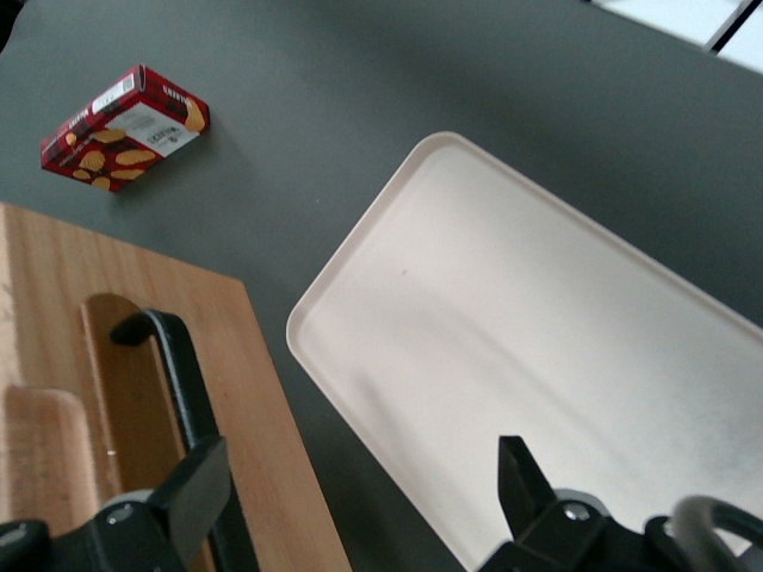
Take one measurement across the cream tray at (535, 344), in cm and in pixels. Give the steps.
Actual size: about 35.2 cm
Edge pixels: (327, 265), (686, 495)
Size in the image = sqrt((686 - 327)^2 + (495 - 265)^2) = 426 px
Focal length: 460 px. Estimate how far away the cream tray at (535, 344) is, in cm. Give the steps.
Depth = focal length * actual size / size in the image = 460 * 35.2 / 426 = 38.0 cm
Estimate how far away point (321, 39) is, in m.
0.548
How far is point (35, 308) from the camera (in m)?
0.169
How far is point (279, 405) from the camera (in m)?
0.261
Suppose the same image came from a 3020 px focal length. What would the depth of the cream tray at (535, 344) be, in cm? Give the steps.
Depth = focal length * actual size / size in the image = 3020 * 35.2 / 426 = 249.5 cm
